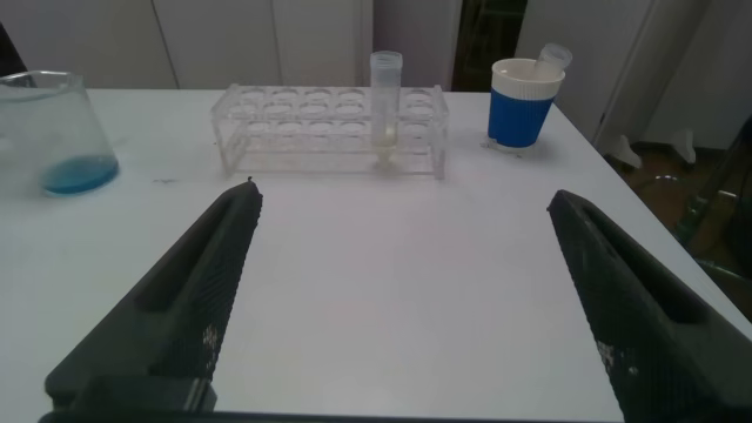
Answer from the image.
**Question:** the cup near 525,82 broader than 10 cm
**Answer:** no

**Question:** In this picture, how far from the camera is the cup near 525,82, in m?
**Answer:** 0.396

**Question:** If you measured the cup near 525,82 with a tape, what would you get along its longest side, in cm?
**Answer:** 10.5

